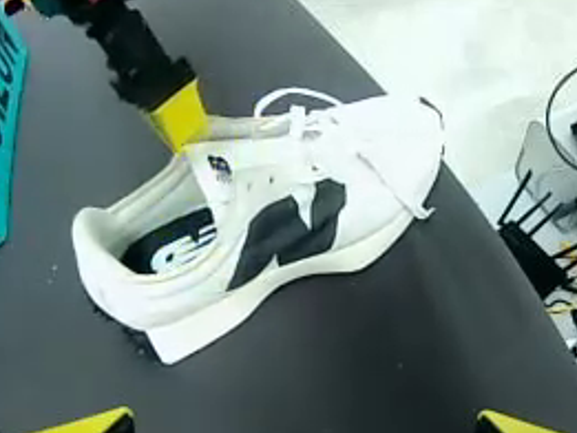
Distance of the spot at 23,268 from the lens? 39.2 cm or so.
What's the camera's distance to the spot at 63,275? Around 38.0 cm.
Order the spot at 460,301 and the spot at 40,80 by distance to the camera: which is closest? The spot at 460,301 is closer.
